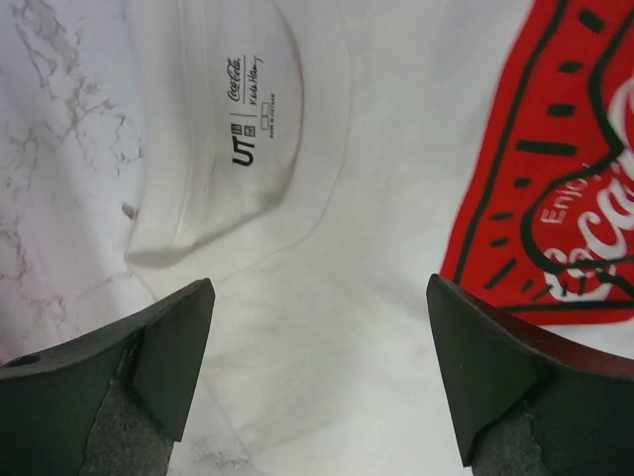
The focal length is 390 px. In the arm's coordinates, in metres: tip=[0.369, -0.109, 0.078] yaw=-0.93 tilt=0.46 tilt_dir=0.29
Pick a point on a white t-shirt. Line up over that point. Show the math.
White t-shirt: at (311, 195)
Going straight down, the gripper lands at: (298, 222)
Error right in the image ~ 0.007 m
Error up in the image ~ 0.015 m
Image right, in the arm's axes = (cos(yaw), sin(yaw)) = (cos(-0.93), sin(-0.93)) = (0.598, -0.802)
Image up, in the arm's axes = (-sin(yaw), cos(yaw)) = (0.802, 0.598)
Move = error right * image right + error up * image up = 0.007 * (0.598, -0.802) + 0.015 * (0.802, 0.598) = (0.016, 0.003) m
Goal = tip + move = (0.369, -0.109) + (0.016, 0.003) = (0.385, -0.106) m
Distance to move = sqrt(0.016**2 + 0.003**2) = 0.016 m
Lined up before moving (within 0.02 m)? 0.016 < 0.02, so yes
